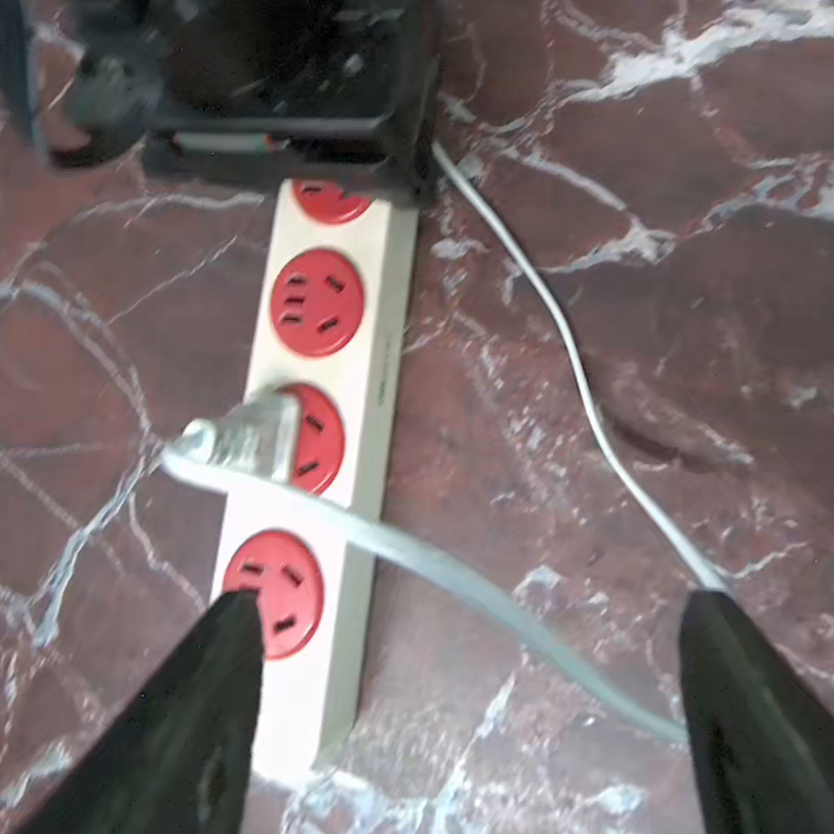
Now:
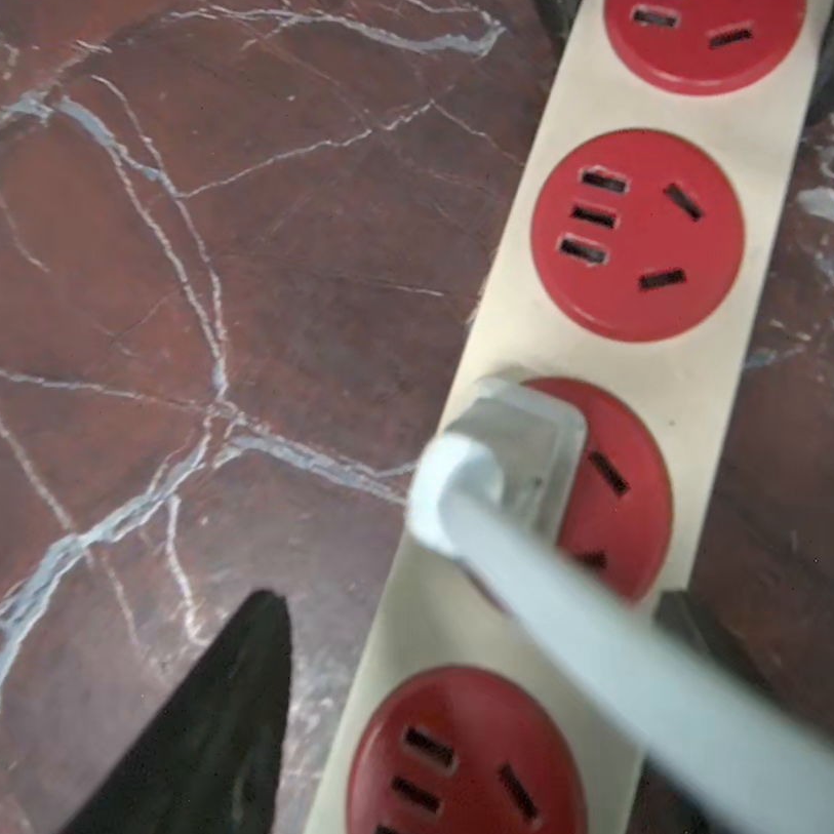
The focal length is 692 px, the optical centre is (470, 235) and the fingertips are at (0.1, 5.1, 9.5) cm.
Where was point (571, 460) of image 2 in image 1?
[292, 422]
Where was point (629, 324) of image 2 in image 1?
[317, 350]
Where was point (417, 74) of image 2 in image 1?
[225, 221]
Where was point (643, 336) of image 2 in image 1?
[324, 354]
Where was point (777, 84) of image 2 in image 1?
[372, 211]
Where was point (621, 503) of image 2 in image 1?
[321, 436]
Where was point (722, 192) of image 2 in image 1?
[352, 272]
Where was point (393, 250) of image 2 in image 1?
[227, 328]
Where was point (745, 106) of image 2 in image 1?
[359, 225]
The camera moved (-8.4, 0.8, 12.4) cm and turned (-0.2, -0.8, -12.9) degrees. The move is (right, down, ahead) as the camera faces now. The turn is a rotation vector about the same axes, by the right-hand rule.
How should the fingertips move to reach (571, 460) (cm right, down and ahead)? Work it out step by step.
Match in image 1: (292, 422)
Lens distortion: small
With the camera's turn undone = (292, 422) rotated by (0.2, 0.8, 12.9) degrees = (266, 376)
Parallax in x = 266 - 571 = -305 px
Pixels from centre = 266 - 470 = -204 px
Depth = (focal length × move right - pixels from centre × move ahead) / parallax = (692 × (-8.4) - (-204) × 12.4) / (-305) = (-5812.8 - (-2529.6)) / (-305) = -3283.2 / (-305) = 10.8 cm
Right of the camera ≈ 1.6 cm
Down from the camera ≈ 3.3 cm
From the fingertips = (right, down, depth) - fingertips = (1.6, 3.3, 10.8) - (0.1, 5.1, 9.5) = (1.5, -1.8, 1.3) cm
Between the fingers? no
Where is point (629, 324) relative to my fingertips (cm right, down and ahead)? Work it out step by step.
Match in image 1: (317, 350)
Lens distortion: small
With the camera's turn undone = (317, 350) rotated by (0.2, 0.8, 12.9) degrees = (306, 311)
Parallax in x = 306 - 629 = -323 px
Pixels from centre = 306 - 470 = -164 px
Depth = (focal length × move right - pixels from centre × move ahead) / parallax = (692 × (-8.4) - (-164) × 12.4) / (-323) = (-5812.8 - (-2033.6)) / (-323) = -3779.2 / (-323) = 11.7 cm
Right of the camera = (x - centre x) × depth / focal length = (629 - 470) × 11.7 / 692 = 2.7 cm
Down from the camera = (y - centre y) × depth / focal length = (324 - 235) × 11.7 / 692 = 1.5 cm
From the fingertips = (right, down, depth) - fingertips = (2.7, 1.5, 11.7) - (0.1, 5.1, 9.5) = (2.6, -3.6, 2.2) cm
Between the fingers? no
